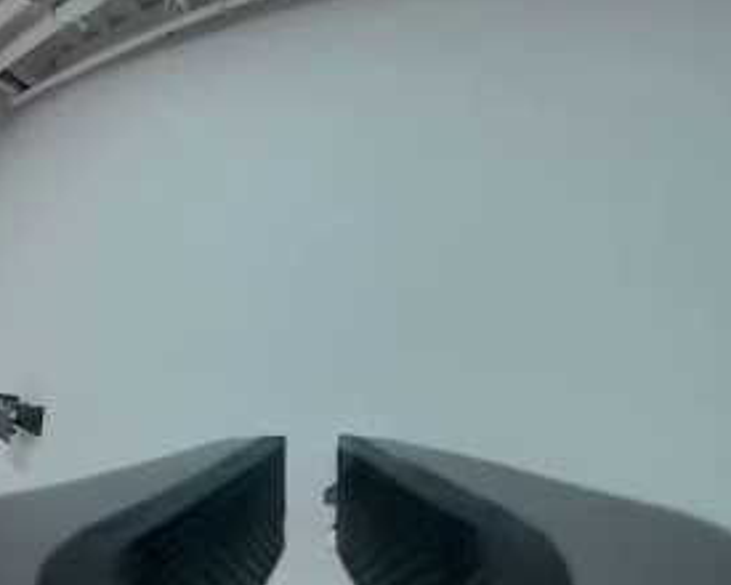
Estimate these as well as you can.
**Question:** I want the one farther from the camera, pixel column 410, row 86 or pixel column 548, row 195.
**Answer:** Pixel column 410, row 86.

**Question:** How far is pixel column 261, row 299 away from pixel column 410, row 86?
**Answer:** Approx. 61.3 centimeters.

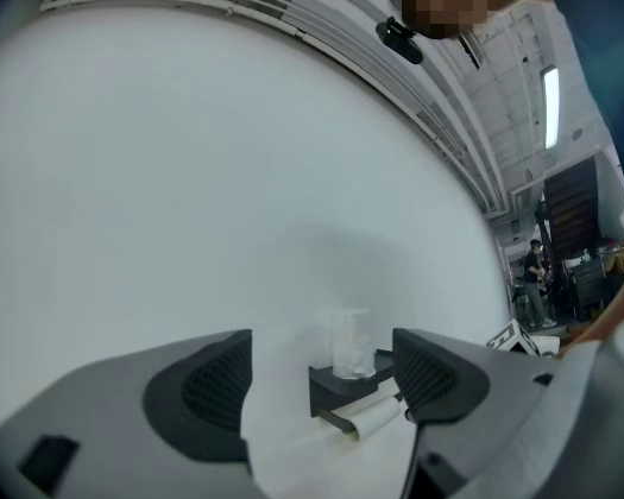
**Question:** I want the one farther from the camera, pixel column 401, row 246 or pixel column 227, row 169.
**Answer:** Pixel column 401, row 246.

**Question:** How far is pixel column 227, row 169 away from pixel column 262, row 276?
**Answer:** Approx. 20.5 centimeters.

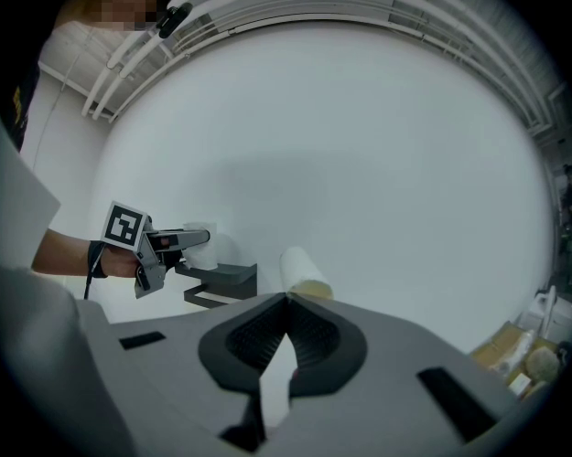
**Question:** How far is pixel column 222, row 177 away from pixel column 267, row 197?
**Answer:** Approx. 14.5 centimeters.

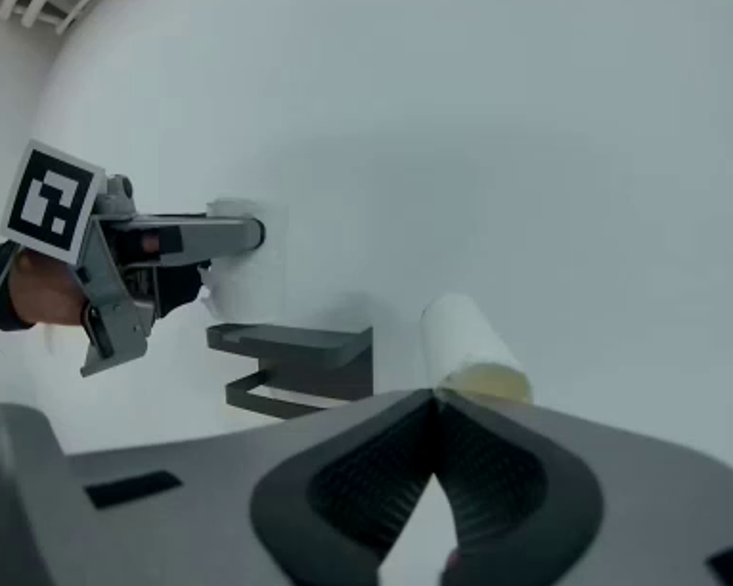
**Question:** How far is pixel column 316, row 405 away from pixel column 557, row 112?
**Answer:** Approx. 47.5 centimeters.

